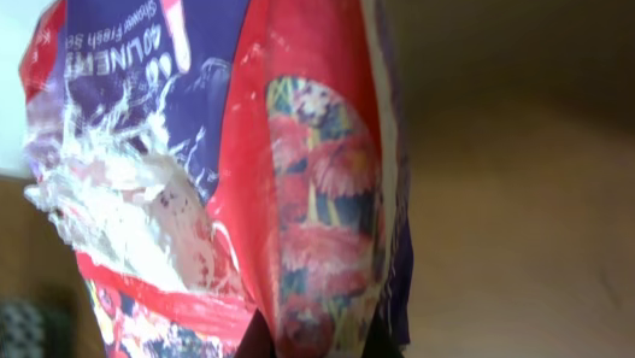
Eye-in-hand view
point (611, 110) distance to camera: 19.9cm
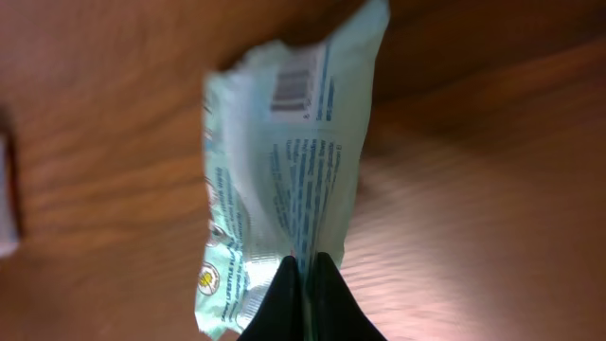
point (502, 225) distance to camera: 14.0cm
